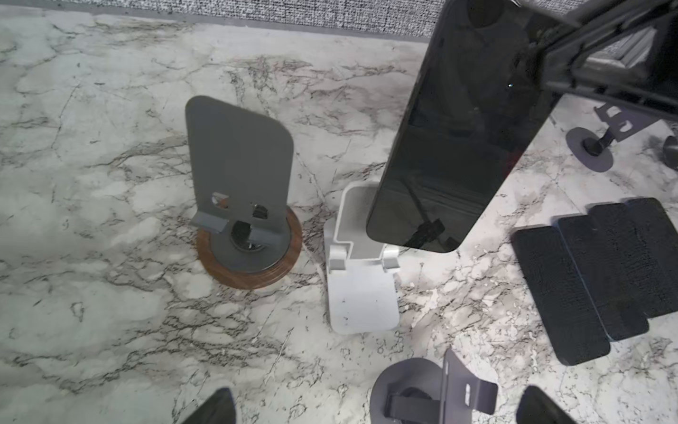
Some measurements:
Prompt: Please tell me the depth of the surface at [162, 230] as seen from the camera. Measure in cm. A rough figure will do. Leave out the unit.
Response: 31

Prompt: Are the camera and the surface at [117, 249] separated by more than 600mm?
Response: nope

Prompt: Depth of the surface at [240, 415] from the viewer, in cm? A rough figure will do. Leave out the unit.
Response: 25

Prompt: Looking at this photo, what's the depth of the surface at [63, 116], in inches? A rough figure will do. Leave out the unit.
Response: 14

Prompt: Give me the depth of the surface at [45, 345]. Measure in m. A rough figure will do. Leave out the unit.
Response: 0.26

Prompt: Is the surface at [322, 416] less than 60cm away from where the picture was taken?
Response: yep

